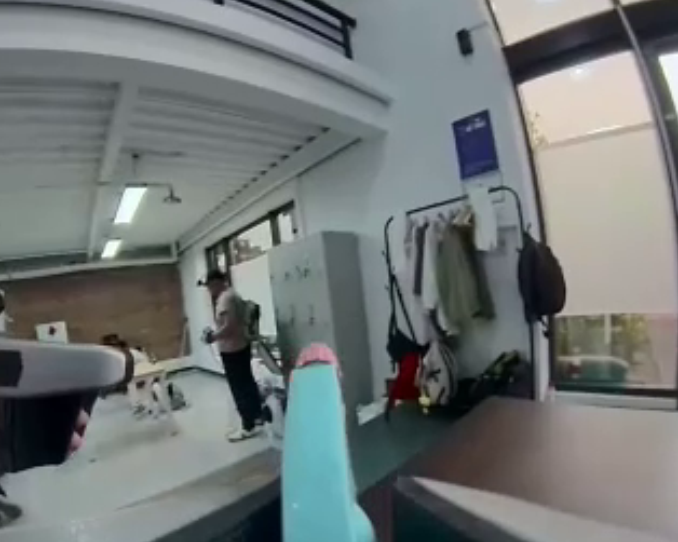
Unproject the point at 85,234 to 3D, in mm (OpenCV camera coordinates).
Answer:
(-3734, -649, 4262)

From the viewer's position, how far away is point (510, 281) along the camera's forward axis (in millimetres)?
1948

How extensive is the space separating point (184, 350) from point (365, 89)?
526.8 centimetres

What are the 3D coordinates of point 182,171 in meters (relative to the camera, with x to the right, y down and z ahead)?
(-1.636, -1.074, 3.298)

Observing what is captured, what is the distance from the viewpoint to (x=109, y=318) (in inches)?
193.78

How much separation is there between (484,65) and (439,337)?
1883 millimetres

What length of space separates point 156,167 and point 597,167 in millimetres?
3688

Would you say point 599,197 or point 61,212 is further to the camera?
point 61,212

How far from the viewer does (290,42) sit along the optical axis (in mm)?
1921

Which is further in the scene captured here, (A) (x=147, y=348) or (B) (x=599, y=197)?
(A) (x=147, y=348)

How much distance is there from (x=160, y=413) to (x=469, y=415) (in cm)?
433.9

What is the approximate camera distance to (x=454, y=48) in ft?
6.985

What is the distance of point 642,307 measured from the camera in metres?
1.593

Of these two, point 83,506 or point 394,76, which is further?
point 394,76

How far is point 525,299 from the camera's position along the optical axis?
1634 millimetres

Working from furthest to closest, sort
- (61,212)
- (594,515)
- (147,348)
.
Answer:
(147,348) > (61,212) > (594,515)

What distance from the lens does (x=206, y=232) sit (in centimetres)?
504.1

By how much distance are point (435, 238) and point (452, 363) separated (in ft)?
2.660

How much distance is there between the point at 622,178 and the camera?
1659 millimetres

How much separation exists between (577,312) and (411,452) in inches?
57.37

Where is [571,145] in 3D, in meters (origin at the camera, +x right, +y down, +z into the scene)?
(1.519, -0.884, 1.882)

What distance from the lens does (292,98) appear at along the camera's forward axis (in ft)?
6.571

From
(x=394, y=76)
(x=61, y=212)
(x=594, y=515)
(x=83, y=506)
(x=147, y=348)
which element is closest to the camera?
(x=594, y=515)
